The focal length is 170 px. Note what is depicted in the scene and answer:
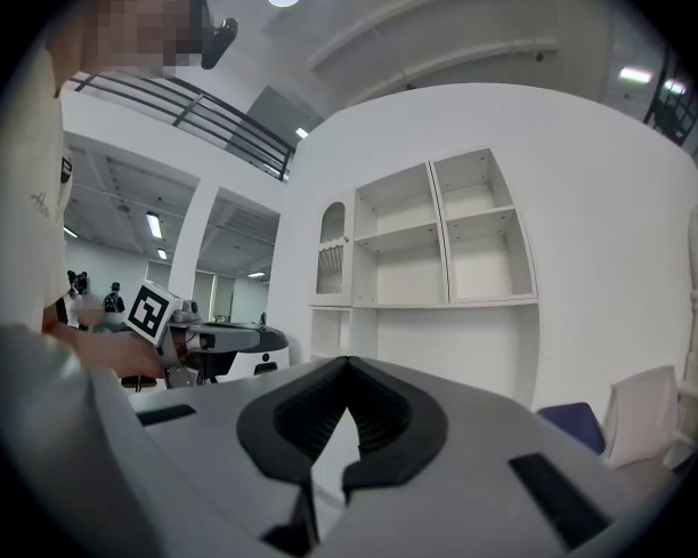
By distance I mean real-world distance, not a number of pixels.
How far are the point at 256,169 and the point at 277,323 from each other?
5.888 feet

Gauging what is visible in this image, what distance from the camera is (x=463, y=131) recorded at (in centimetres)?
77.1

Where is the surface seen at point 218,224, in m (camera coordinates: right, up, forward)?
(-2.098, 0.867, 2.318)

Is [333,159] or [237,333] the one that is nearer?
[237,333]

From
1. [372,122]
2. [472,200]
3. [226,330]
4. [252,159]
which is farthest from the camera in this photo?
[252,159]

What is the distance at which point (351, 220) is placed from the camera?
85.6cm

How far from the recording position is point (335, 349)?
102.9 cm

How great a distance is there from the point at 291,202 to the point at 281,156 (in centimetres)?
116.3

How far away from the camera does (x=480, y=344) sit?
0.616 metres

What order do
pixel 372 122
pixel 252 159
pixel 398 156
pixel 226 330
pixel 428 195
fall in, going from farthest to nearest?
pixel 252 159 → pixel 372 122 → pixel 398 156 → pixel 428 195 → pixel 226 330

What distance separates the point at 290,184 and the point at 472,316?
7.757ft

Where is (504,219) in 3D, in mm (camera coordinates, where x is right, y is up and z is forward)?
(590, 223, 499)

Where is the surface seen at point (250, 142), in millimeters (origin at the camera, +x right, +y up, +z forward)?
(-1335, 1829, 1758)

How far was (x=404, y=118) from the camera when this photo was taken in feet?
3.544

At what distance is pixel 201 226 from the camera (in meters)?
1.293

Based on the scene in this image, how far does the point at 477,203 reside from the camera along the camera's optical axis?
2.315ft

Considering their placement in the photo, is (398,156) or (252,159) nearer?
(398,156)

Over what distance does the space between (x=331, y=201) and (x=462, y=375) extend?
115.2 cm

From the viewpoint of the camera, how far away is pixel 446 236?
56.9cm

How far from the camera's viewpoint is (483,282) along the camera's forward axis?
651 millimetres

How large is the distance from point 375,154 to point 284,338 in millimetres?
1582

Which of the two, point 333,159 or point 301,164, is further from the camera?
point 301,164

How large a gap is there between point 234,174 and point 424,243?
2.029 meters
